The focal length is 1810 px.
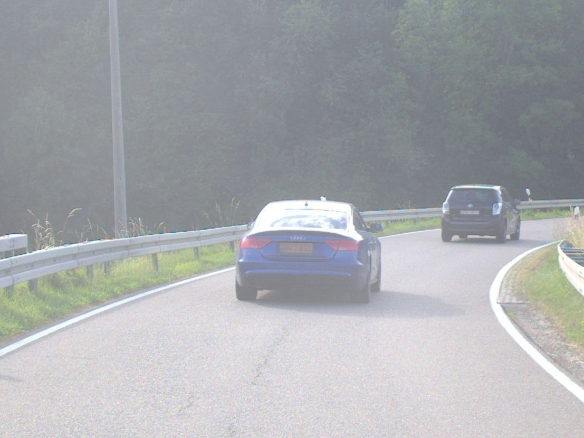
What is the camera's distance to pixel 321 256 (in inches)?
915

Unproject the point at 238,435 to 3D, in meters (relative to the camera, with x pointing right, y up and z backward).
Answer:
(-0.36, -1.43, -12.02)

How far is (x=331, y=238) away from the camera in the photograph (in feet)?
75.7

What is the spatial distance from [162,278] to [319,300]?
13.3 ft

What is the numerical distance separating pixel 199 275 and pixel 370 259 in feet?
25.4

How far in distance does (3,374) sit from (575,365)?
5479mm

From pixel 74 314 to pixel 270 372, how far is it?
5.59m

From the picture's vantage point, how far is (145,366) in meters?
16.2

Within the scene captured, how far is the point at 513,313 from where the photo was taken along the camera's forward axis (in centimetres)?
2370

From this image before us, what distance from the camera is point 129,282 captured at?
1043 inches

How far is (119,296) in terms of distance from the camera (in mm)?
24355

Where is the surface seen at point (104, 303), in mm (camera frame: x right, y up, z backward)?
(-2391, -1066, -23128)

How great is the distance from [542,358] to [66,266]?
283 inches

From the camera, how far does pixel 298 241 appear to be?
23124 mm

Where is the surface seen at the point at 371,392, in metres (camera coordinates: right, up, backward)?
(0.64, -1.39, -14.55)

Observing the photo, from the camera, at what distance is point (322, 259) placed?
2297cm

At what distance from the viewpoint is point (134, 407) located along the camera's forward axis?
44.0ft
